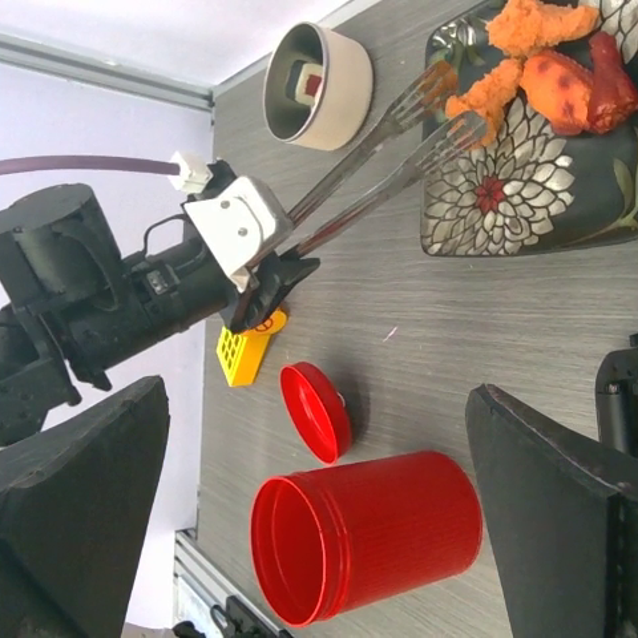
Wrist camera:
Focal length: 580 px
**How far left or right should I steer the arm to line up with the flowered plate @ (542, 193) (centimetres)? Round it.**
Probably 16cm to the right.

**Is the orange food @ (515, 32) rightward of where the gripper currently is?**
Yes.

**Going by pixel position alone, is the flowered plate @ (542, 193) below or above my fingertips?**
In the picture, the flowered plate @ (542, 193) is above the fingertips.

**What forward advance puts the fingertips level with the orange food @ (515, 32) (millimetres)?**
324mm from the fingertips.

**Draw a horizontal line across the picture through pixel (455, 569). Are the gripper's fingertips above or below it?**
The gripper's fingertips appear above pixel (455, 569) in the picture.

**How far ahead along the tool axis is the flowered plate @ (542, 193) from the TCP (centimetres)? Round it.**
25cm along the approach axis.

